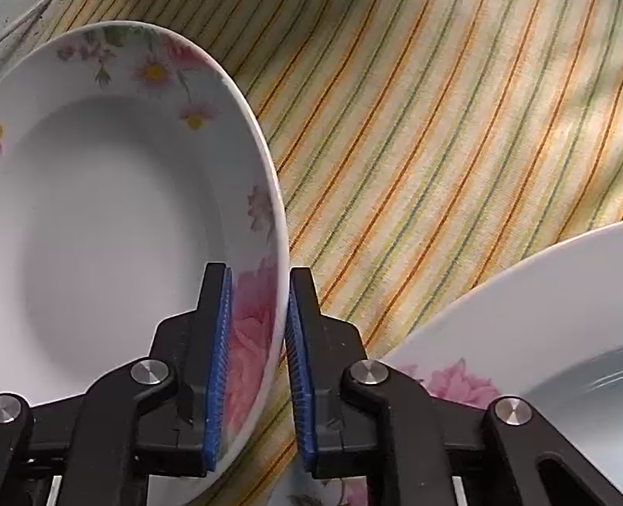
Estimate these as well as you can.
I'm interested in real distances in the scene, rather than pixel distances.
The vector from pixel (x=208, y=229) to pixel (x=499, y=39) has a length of 4.2 inches.
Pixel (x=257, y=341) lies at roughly 4.7 inches from the camera.
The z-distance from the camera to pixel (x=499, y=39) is 5.0 inches.
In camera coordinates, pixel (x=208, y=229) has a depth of 5.6 inches.
